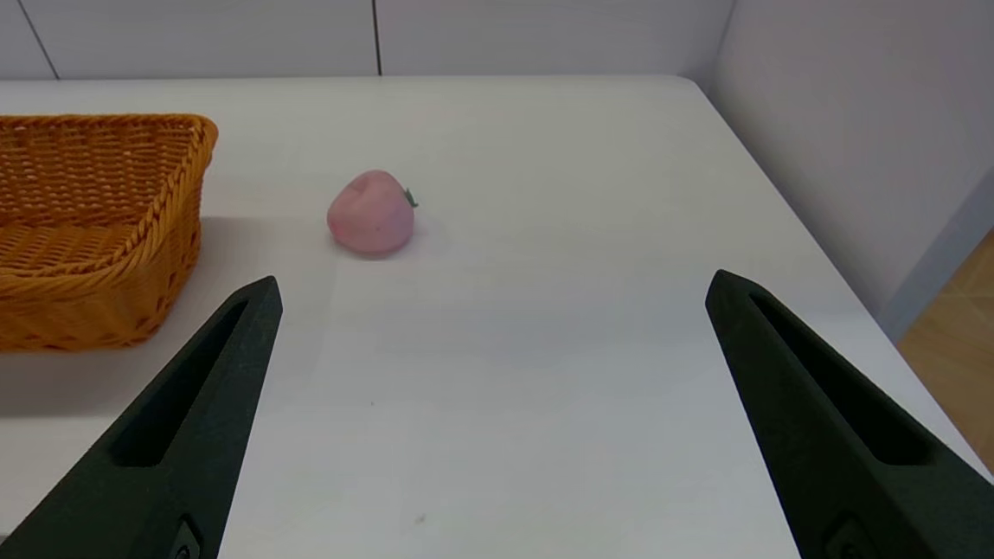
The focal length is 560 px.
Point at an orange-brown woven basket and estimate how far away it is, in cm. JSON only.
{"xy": [35, 229], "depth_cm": 44.7}
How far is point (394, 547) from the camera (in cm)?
25.3
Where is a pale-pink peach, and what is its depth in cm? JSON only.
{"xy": [370, 212], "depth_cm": 40.6}
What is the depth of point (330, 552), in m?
0.252
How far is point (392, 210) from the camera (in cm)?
41.0
